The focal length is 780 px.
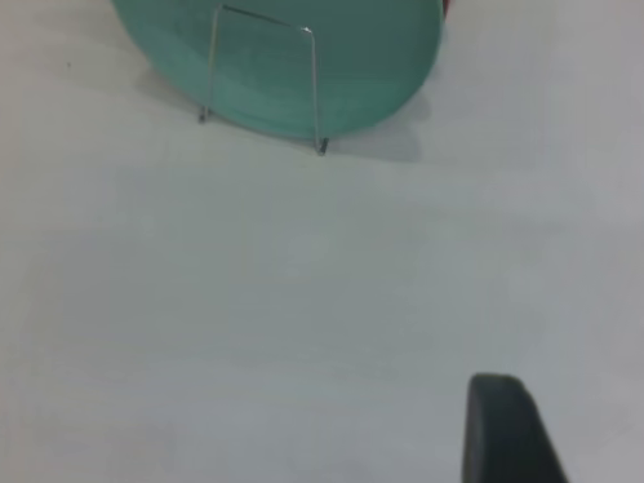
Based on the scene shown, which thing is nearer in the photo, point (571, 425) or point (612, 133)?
point (571, 425)

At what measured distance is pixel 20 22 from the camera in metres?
0.575

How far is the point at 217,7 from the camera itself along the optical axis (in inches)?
19.89

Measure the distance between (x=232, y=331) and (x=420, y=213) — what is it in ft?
0.486

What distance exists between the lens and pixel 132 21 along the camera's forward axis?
50.4cm

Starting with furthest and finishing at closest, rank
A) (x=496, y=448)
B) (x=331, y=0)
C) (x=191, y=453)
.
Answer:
(x=331, y=0)
(x=191, y=453)
(x=496, y=448)

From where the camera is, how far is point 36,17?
0.579 m

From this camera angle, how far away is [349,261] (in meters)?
0.495

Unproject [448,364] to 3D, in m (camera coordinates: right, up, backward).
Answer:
(0.074, -0.073, -0.464)

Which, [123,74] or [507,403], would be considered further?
[123,74]

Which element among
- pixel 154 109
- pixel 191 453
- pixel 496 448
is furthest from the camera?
pixel 154 109

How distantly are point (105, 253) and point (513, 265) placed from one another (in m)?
0.256

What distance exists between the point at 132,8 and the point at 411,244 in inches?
9.19

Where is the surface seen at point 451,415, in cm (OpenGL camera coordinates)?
(7.3, -9.8, -44.8)

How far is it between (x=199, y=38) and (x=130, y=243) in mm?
146

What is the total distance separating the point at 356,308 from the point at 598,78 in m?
0.273

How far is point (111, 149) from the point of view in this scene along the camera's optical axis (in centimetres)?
52.3

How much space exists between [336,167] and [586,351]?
19.6 cm

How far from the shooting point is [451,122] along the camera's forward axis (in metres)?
0.562

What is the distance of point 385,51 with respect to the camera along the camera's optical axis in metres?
0.491

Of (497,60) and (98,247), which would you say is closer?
(98,247)

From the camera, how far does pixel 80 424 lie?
42.7 cm

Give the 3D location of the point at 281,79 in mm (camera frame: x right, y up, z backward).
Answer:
(-27, 110, -530)
